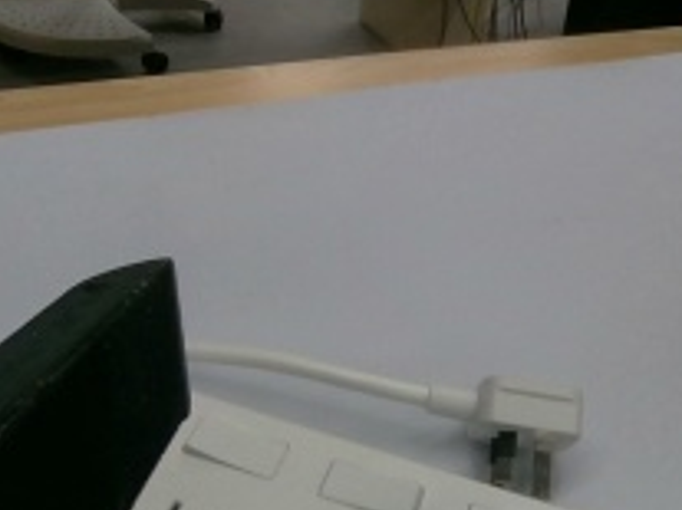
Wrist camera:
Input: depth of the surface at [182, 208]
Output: 36.6 centimeters
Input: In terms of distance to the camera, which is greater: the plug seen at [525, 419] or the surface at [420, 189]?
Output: the surface at [420, 189]
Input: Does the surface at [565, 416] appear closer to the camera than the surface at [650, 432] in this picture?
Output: yes
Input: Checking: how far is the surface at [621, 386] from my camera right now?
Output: 28.8 centimeters
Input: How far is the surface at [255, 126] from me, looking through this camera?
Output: 43.5 centimeters
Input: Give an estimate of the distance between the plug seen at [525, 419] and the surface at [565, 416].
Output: 1.4 centimeters
